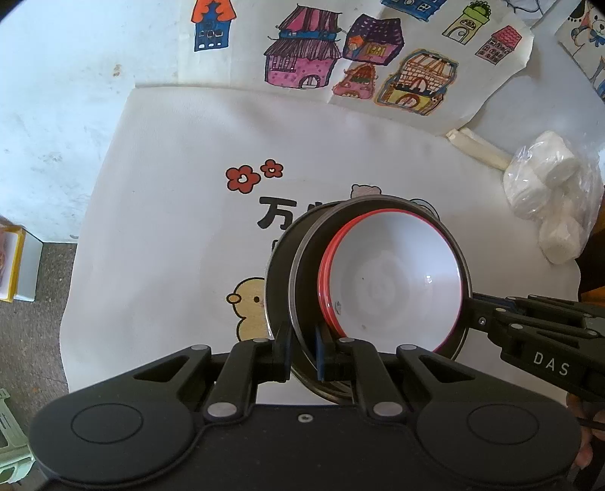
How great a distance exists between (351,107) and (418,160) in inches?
4.32

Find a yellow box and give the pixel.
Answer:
[14, 264]

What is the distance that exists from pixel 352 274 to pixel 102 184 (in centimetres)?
24.8

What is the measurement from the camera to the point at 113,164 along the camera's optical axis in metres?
0.227

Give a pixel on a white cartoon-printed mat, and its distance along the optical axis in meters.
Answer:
(170, 246), 0.222 meters

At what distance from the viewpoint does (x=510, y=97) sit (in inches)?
10.49

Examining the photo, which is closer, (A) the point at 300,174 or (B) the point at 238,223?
(B) the point at 238,223

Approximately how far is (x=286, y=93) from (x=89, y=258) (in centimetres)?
28.3

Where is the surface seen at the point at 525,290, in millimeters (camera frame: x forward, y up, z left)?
(319, -46, -319)

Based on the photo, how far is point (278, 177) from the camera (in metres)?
0.268

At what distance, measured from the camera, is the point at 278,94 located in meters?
0.301

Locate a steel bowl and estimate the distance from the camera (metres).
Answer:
[302,286], 0.148 metres

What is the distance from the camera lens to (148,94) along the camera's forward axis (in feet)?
0.839

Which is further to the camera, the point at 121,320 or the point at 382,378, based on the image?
the point at 121,320

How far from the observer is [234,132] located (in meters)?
0.271

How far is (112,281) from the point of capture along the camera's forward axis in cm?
19.9

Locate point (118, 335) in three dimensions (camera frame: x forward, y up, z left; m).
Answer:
(0.187, -0.062, 0.152)

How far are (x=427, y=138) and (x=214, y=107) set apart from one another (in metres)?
0.285

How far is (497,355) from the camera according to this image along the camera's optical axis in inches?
10.77

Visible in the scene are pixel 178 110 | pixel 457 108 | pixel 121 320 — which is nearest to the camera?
pixel 121 320
